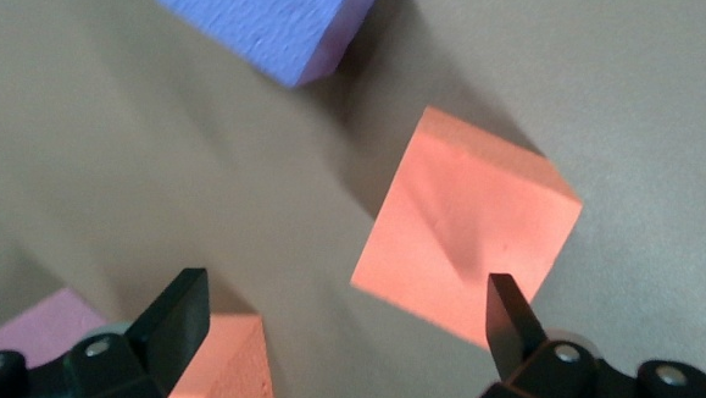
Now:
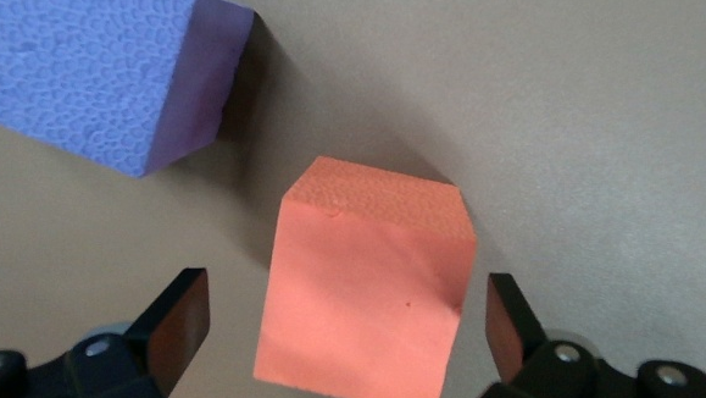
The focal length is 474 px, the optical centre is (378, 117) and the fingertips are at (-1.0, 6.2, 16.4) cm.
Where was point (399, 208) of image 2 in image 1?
[510, 163]
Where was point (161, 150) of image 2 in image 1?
[310, 68]
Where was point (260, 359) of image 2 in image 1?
[360, 267]
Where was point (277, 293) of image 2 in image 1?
[389, 212]
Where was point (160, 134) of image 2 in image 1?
[315, 54]
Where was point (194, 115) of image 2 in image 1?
[337, 43]
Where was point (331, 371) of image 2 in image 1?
[423, 291]
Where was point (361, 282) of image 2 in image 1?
[467, 220]
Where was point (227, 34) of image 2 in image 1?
out of view
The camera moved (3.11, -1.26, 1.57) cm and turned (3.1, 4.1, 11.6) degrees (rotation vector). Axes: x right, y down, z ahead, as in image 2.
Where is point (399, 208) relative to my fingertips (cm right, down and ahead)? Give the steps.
In image 1: (510, 163)
Lens distortion: small
Corrected for the turn = (510, 163) rotated by (-3.1, -4.1, -11.6) degrees = (484, 164)
Disparity in x = 484 - 399 = 85 px
Pixels from centre = 484 - 378 = 106 px
Depth = (focal length * move right - pixels from centre * move ahead) / disparity = (474 * 3.11 - 106 * 1.57) / 85 = (1474.14 - 166.42) / 85 = 1307.72 / 85 = 15.4 cm
Right of the camera = (x - centre x) * depth / focal length = (399 - 378) * 15.4 / 474 = 0.7 cm
Down from the camera = (y - centre y) * depth / focal length = (208 - 117) * 15.4 / 474 = 3.0 cm
From the fingertips = (right, down, depth) - fingertips = (0.7, 3.0, 15.4) - (-1.0, 6.2, 16.4) = (1.7, -3.2, -1.0) cm
Between the fingers? no
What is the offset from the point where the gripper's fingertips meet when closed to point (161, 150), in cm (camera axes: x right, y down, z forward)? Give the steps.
In image 1: (310, 68)
Lens distortion: small
Corrected for the turn = (310, 68) rotated by (-3.1, -4.1, -11.6) degrees = (269, 111)
Disparity in x = 269 - 161 = 108 px
Pixels from centre = 269 - 378 = -109 px
Depth = (focal length * move right - pixels from centre * move ahead) / disparity = (474 * 3.11 - (-109) * 1.57) / 108 = (1474.14 - (-171.13)) / 108 = 1645.27 / 108 = 15.2 cm
Right of the camera = (x - centre x) * depth / focal length = (161 - 378) * 15.2 / 474 = -7.0 cm
Down from the camera = (y - centre y) * depth / focal length = (150 - 117) * 15.2 / 474 = 1.1 cm
From the fingertips = (right, down, depth) - fingertips = (-7.0, 1.1, 15.2) - (-1.0, 6.2, 16.4) = (-6.0, -5.1, -1.2) cm
Between the fingers? no
